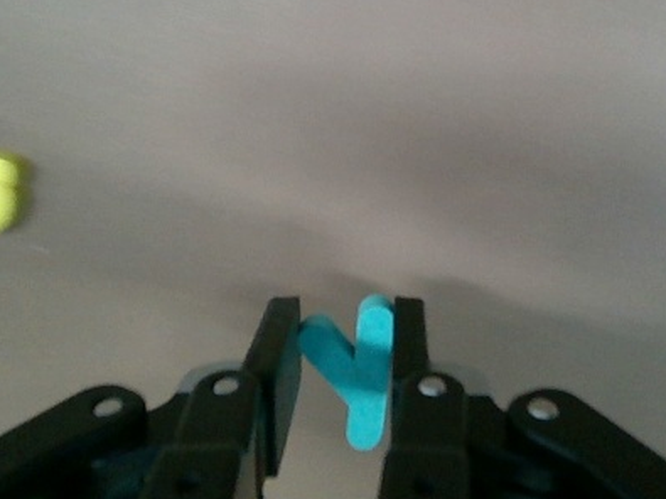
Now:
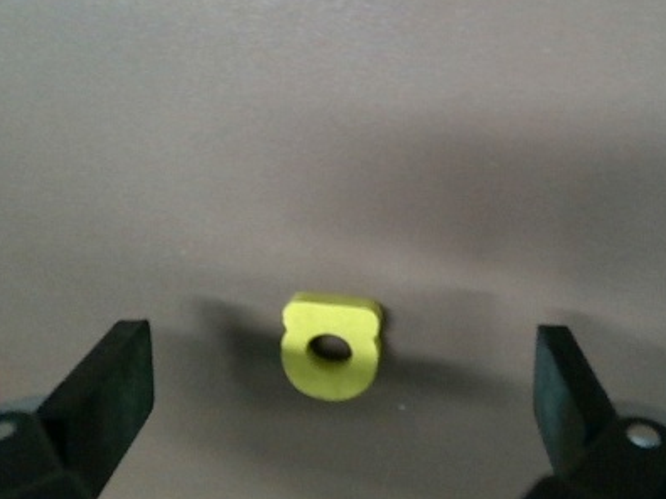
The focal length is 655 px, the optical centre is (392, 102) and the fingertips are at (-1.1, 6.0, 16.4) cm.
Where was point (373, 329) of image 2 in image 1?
[11, 179]
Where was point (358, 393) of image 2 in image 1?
out of view
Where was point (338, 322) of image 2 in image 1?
out of view
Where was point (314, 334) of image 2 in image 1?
out of view
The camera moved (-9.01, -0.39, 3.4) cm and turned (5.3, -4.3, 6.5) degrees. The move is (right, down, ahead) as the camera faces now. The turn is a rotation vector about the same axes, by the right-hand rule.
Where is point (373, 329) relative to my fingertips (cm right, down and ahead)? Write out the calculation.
In image 1: (11, 179)
Lens distortion: small
Corrected for the turn = (11, 179) rotated by (-5.3, 4.3, -6.5) degrees = (82, 276)
Parallax in x = 82 - 373 = -291 px
Pixels from centre = 82 - 392 = -310 px
Depth = (focal length * move right - pixels from centre * move ahead) / parallax = (655 * (-9.01) - (-310) * 3.4) / (-291) = (-5901.55 - (-1054)) / (-291) = -4847.55 / (-291) = 16.7 cm
Right of the camera = (x - centre x) * depth / focal length = (373 - 392) * 16.7 / 655 = -0.5 cm
Down from the camera = (y - centre y) * depth / focal length = (329 - 102) * 16.7 / 655 = 5.8 cm
From the fingertips = (right, down, depth) - fingertips = (-0.5, 5.8, 16.7) - (-1.1, 6.0, 16.4) = (0.6, -0.2, 0.3) cm
If I closed now, would that point be between the fingertips? yes
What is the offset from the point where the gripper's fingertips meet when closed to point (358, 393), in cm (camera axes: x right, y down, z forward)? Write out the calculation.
In image 1: out of view, so can't triangulate
Estimated depth ~ 16.3 cm
Right of the camera = (x - centre x) * depth / focal length = (358 - 392) * 16.3 / 655 = -0.8 cm
Down from the camera = (y - centre y) * depth / focal length = (393 - 102) * 16.3 / 655 = 7.2 cm
From the fingertips = (right, down, depth) - fingertips = (-0.8, 7.2, 16.3) - (-1.1, 6.0, 16.4) = (0.3, 1.2, -0.1) cm
If I closed now, would that point be between the fingertips? maybe
